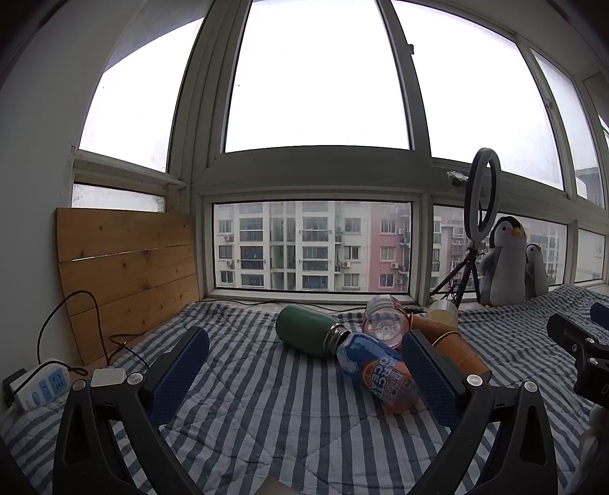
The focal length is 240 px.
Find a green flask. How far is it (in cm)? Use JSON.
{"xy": [308, 335], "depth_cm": 36.9}
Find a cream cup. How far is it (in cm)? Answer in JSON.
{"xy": [443, 314], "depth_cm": 36.5}
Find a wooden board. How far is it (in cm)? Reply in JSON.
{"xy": [126, 263], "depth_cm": 39.5}
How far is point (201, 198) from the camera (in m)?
0.692
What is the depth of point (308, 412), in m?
0.234
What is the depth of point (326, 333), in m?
0.355
